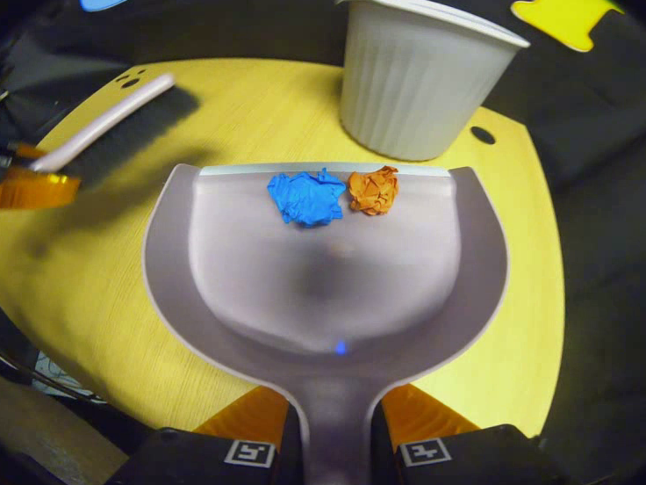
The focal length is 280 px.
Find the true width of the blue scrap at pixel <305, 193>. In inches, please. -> 1.6 inches
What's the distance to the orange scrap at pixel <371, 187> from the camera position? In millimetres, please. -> 173 millimetres
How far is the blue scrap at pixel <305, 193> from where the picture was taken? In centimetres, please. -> 17.2 centimetres
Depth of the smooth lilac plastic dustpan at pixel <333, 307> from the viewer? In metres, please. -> 0.167 metres
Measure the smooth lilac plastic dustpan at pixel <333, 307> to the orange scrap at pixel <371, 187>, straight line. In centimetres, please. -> 8.8 centimetres
